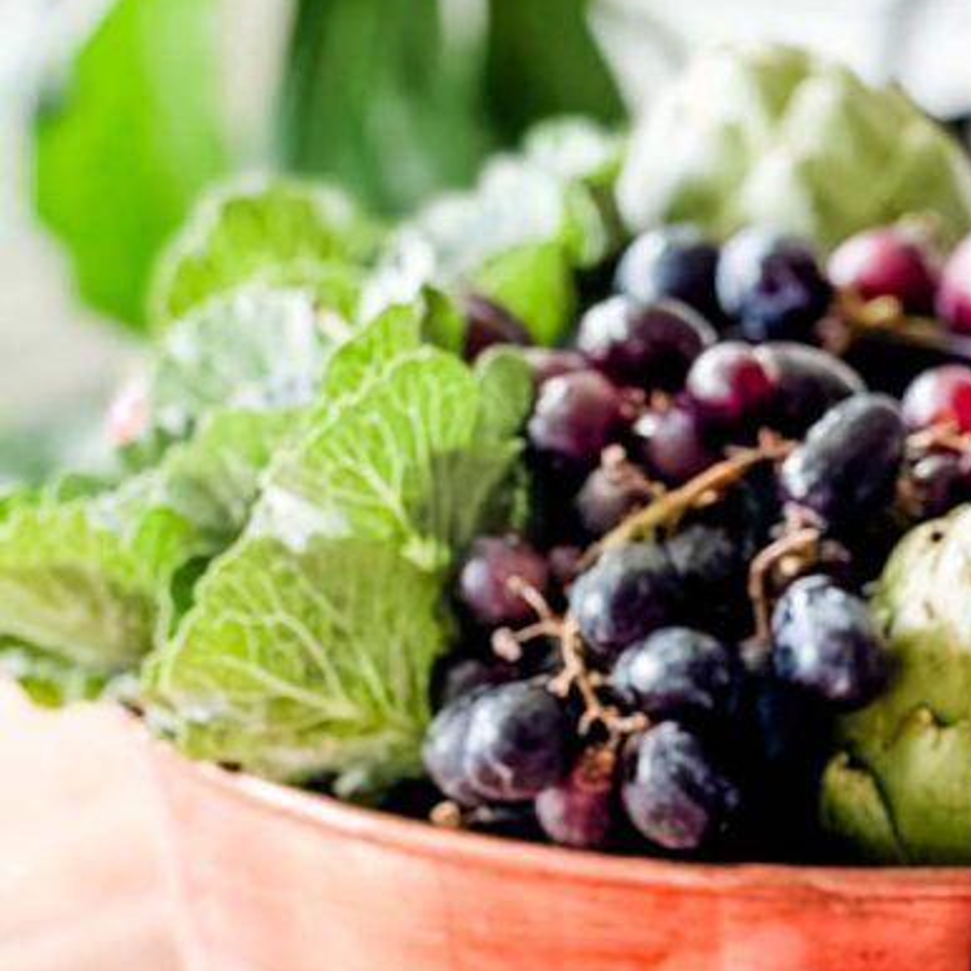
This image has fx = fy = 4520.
How far is the green leafy vegetable located at (x=348, y=567) from me, looking through this camera?
(A) 192.4 centimeters
(B) 105.7 centimeters
B
Give me the depth of the spot at (x=506, y=594).
(A) 194.4 centimeters
(B) 107.5 centimeters
(C) 59.4 centimeters
B
Depth check: is the spot at (x=776, y=391) in front of the spot at (x=8, y=896) from the camera's point of view?
(A) Yes
(B) No
A
Give me the depth of the spot at (x=630, y=798).
(A) 102.5 centimeters
(B) 181.2 centimeters
(C) 32.8 centimeters
(D) 58.0 centimeters
A
Based on this photo, what's the distance between the spot at (x=630, y=798) and the green leafy vegetable located at (x=348, y=567)?
(A) 40.9 centimeters
(B) 85.9 centimeters
(C) 19.5 centimeters
(D) 9.3 centimeters
D
